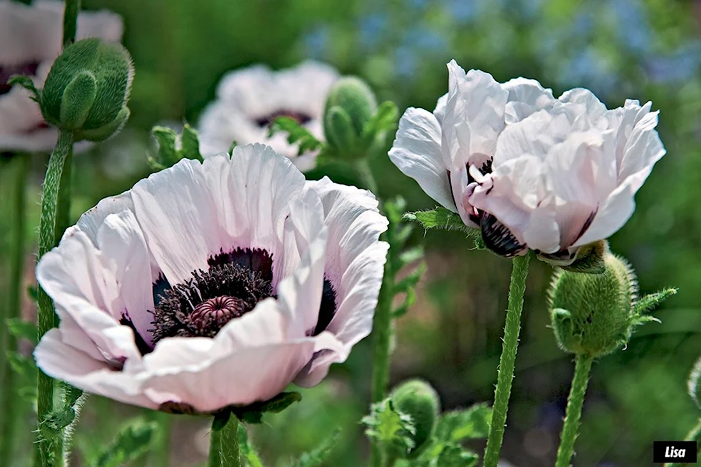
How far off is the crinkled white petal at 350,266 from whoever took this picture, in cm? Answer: Close to 47.5 cm.
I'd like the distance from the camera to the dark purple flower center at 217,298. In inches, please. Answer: It's 19.5 in away.
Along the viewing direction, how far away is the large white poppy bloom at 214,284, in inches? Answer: It's roughly 20.4 in from the lens.
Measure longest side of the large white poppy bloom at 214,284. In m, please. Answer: Around 0.118 m, longest side.
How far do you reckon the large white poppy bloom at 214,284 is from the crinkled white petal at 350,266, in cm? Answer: About 6.5 cm apart.
